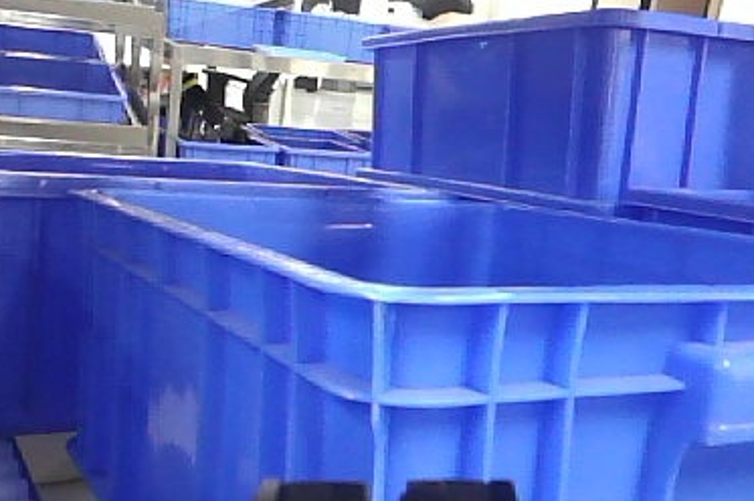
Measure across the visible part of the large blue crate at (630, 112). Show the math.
Actual size ≈ 14.5 cm
Endpoints: (630, 11), (630, 184)
Apparent size = 184 - 11 = 173 px
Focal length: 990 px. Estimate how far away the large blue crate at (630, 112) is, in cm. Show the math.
Depth = focal length · actual size / apparent size = 990 · 14.5 / 173 = 83.0 cm
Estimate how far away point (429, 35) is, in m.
1.080
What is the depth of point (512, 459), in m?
0.291
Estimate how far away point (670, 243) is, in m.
0.593
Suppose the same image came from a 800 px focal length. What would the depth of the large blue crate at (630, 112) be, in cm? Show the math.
Depth = focal length · actual size / apparent size = 800 · 14.5 / 173 = 67.1 cm
